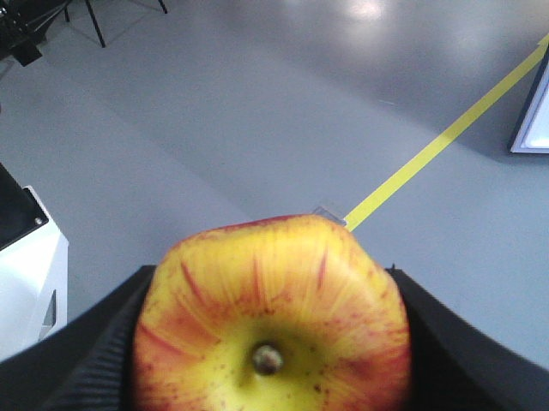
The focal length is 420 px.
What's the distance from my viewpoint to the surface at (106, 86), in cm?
It's roughly 212.4 cm from the lens.
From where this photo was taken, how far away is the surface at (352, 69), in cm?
The surface at (352, 69) sits about 202.3 cm away.
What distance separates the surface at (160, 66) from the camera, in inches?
Approximately 87.3 in.
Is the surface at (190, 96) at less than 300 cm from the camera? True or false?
True.
